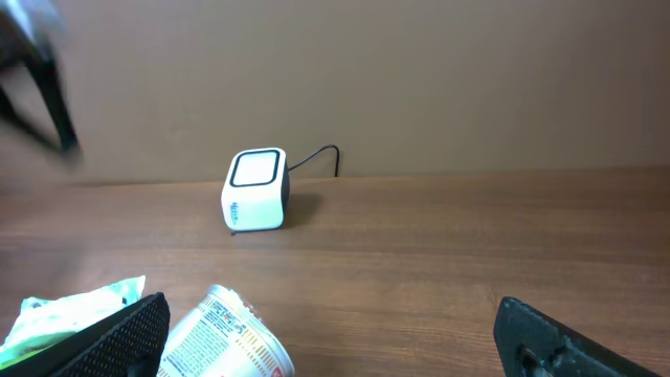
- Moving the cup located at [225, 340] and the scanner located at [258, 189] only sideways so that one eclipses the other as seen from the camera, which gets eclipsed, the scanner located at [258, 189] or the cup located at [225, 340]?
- The scanner
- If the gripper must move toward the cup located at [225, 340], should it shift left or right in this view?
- Left
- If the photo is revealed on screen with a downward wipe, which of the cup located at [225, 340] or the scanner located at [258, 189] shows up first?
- The scanner
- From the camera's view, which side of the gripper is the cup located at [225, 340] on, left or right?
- Left
